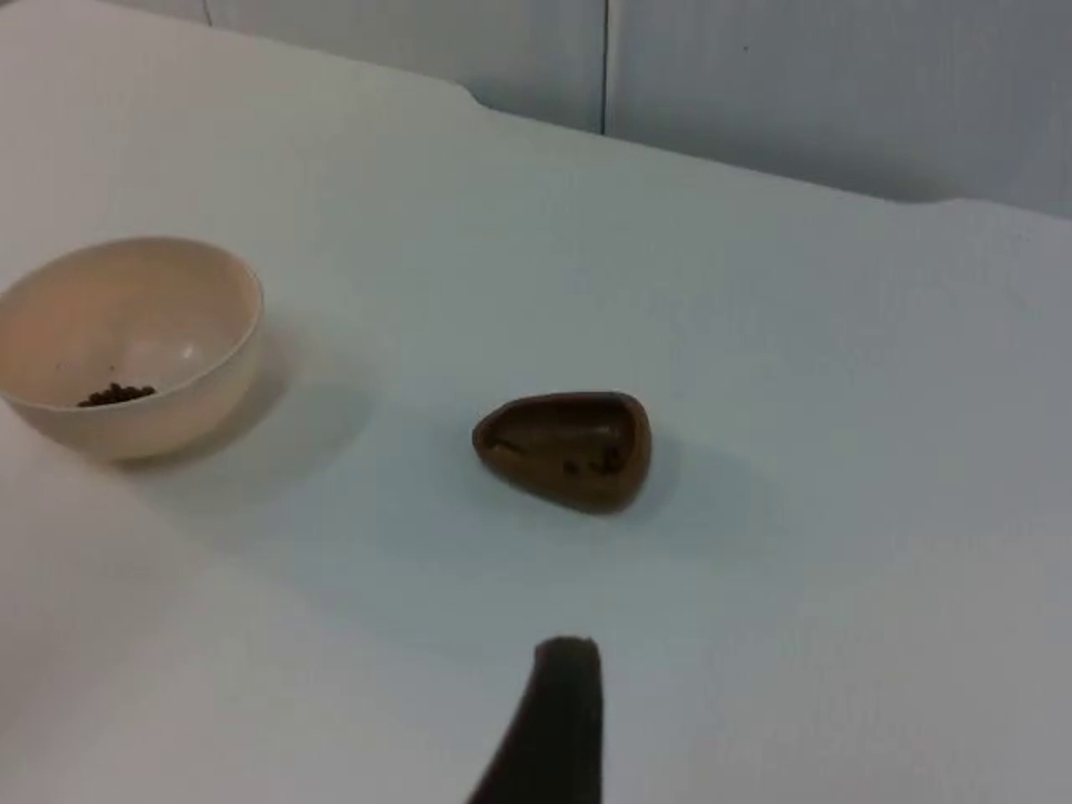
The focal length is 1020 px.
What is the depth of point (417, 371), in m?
0.61
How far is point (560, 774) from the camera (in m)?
0.09
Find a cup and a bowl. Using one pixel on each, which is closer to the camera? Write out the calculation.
Cup: at (565, 446), depth ≈ 54.9 cm
Bowl: at (133, 344), depth ≈ 61.0 cm
Comparison: 54.9 < 61.0
Closer to the camera: cup
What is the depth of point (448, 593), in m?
0.50
